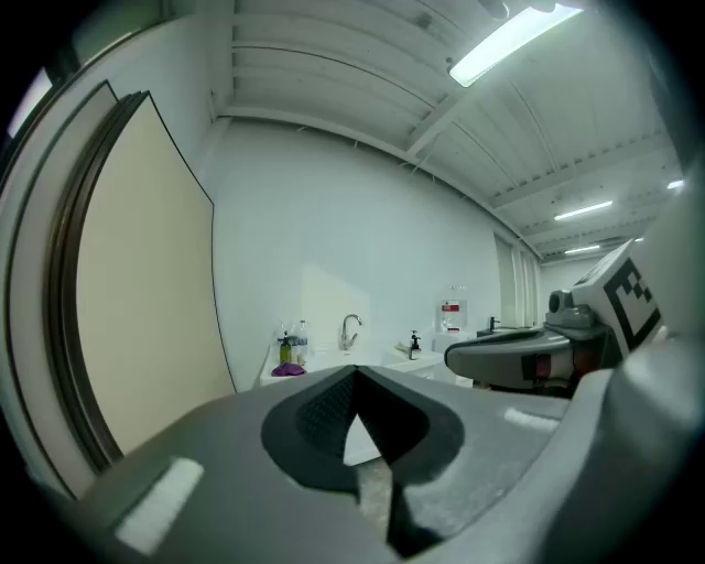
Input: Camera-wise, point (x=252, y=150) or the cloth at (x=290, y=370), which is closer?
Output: cloth at (x=290, y=370)
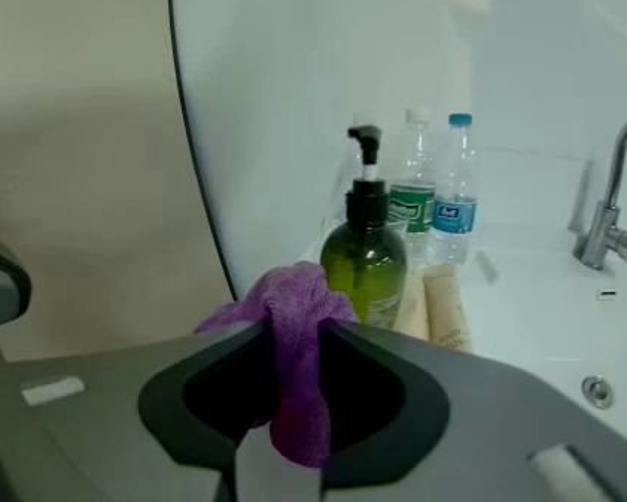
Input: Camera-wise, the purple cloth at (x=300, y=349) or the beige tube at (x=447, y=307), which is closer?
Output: purple cloth
